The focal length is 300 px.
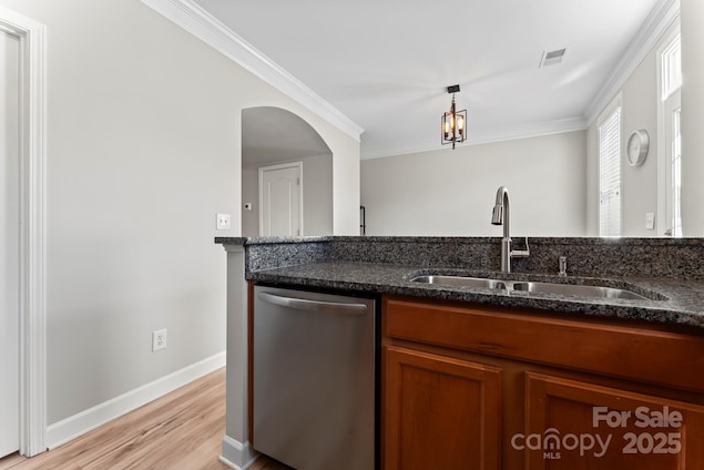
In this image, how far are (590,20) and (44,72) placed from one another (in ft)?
10.9

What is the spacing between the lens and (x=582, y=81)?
3056 millimetres

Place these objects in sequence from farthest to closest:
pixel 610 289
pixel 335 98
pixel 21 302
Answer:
pixel 335 98
pixel 21 302
pixel 610 289

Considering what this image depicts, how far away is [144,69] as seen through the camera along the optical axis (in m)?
1.77

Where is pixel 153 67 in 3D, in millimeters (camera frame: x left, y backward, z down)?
(1208, -1816, -1023)

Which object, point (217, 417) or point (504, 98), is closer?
point (217, 417)

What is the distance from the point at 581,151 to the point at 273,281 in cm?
476

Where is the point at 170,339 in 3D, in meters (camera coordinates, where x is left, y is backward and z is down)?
(1.16, -1.90, 0.67)

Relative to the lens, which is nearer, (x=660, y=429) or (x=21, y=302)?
(x=660, y=429)

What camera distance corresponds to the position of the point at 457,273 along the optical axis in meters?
1.36

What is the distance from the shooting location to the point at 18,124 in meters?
1.33

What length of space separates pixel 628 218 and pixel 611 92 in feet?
4.42

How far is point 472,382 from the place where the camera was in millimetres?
860

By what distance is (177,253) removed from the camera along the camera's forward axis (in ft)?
6.37

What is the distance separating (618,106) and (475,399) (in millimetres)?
3520

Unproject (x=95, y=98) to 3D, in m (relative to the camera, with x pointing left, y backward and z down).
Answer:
(1.33, -1.56, -0.71)

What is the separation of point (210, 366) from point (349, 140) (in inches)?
129

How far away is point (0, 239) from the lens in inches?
50.2

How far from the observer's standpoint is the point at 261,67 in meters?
2.62

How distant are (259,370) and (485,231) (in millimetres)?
4247

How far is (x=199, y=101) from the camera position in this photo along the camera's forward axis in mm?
2089

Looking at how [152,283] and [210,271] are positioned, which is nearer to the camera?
[152,283]

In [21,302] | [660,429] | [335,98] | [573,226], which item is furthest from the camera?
[573,226]
